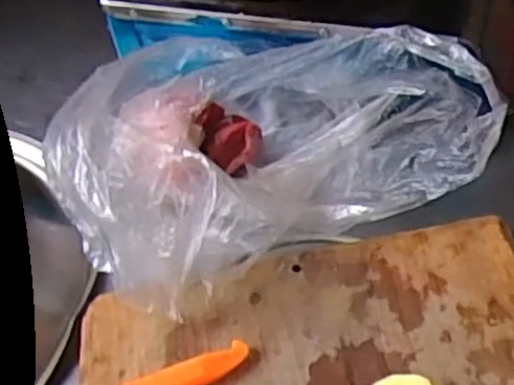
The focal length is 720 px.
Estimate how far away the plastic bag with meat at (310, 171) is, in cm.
53.9
